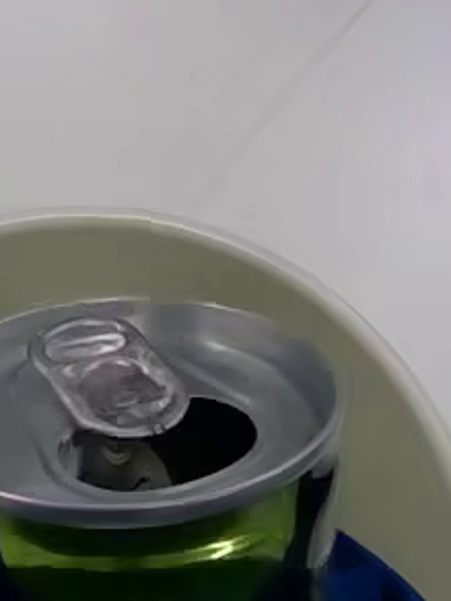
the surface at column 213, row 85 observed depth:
541 mm
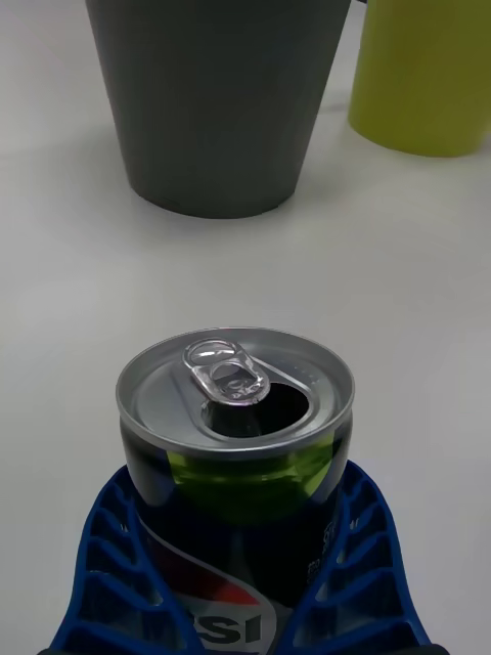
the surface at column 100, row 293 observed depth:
261 mm
